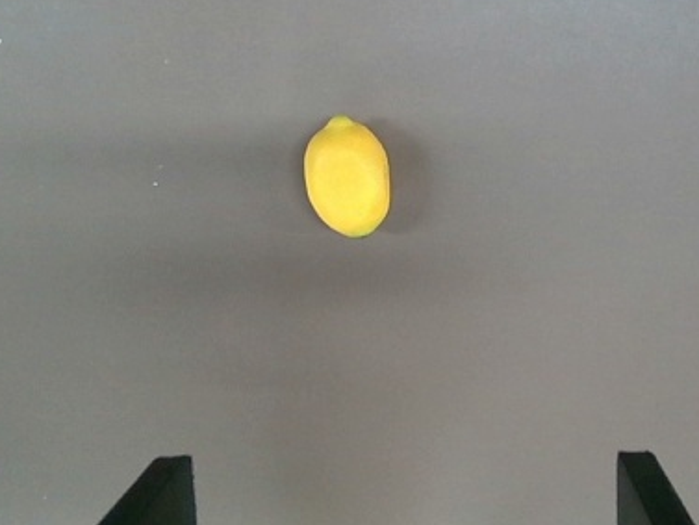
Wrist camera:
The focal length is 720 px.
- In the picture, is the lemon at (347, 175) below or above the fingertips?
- The lemon at (347, 175) appears above the fingertips in the picture.
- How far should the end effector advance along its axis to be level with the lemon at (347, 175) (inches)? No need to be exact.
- Only counting the approach direction, the lemon at (347, 175) is forward of the fingertip plane by 14 inches.
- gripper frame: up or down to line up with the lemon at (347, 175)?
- In the gripper's own frame, the vertical direction toward the lemon at (347, 175) is up.
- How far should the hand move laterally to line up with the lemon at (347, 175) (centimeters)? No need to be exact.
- Laterally, the lemon at (347, 175) lies away from the gripper tips by 6 centimeters to the left.
